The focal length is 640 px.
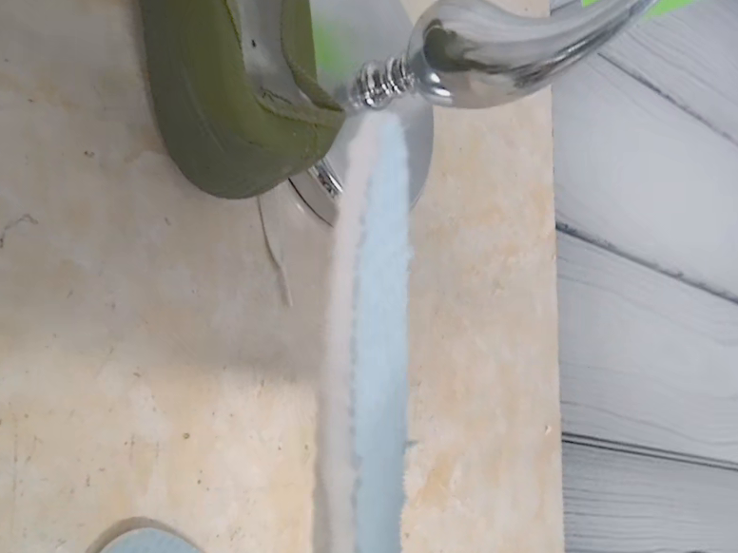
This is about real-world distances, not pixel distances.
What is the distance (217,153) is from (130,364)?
8.8cm

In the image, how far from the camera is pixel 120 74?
266 millimetres

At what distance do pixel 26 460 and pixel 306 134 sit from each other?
0.529 ft

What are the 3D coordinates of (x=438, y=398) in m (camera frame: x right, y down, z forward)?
(0.049, 0.086, 0.466)

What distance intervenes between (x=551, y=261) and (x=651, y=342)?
4.79 inches

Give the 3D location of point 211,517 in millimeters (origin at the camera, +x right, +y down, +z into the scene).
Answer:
(-72, 103, 275)

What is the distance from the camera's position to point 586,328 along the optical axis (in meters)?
0.688

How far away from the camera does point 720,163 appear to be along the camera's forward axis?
24.92 inches

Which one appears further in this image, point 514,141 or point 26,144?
point 514,141

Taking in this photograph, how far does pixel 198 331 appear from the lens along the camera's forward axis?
283mm

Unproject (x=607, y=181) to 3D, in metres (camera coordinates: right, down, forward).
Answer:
(0.235, -0.085, 0.686)

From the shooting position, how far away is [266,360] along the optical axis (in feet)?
1.046

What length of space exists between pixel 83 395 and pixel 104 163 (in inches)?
3.44

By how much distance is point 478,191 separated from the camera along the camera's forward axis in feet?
1.832

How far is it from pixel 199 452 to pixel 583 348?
509mm

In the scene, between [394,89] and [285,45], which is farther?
[394,89]

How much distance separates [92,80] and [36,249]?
0.232 feet

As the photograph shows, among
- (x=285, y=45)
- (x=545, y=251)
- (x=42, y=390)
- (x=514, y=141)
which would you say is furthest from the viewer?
(x=545, y=251)

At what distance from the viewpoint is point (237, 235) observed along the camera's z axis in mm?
312

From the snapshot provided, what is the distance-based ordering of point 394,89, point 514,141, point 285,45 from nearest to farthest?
point 285,45, point 394,89, point 514,141

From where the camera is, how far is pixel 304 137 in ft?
0.892

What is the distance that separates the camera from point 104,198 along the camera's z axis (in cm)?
25.1

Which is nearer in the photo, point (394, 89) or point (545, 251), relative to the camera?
point (394, 89)
